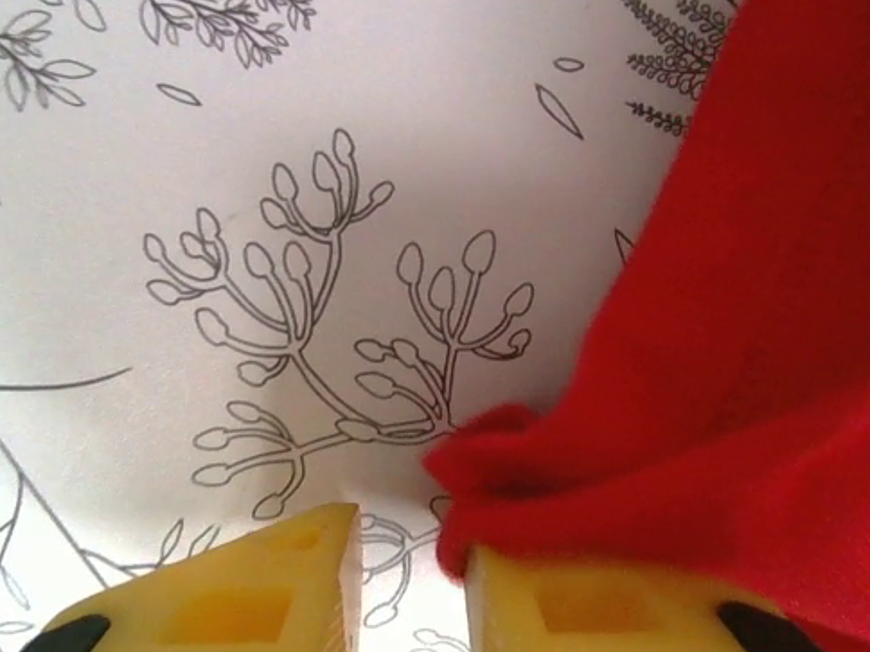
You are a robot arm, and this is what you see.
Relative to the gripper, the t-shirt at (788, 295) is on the right.
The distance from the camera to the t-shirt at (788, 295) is 8.9 centimeters.
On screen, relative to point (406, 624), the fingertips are higher.
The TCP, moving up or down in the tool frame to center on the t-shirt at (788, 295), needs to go 3.1 centimeters up.
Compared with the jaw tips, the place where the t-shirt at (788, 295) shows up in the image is higher.
